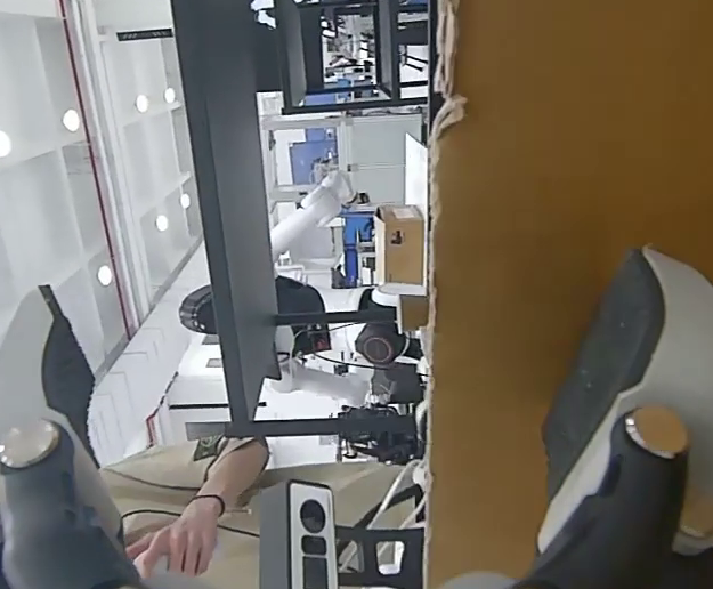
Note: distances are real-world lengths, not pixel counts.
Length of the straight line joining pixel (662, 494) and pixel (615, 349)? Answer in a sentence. My estimate is 1 inch.
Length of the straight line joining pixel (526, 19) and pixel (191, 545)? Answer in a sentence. My estimate is 35 inches.
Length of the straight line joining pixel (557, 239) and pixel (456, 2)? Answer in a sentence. My estimate is 2 inches.
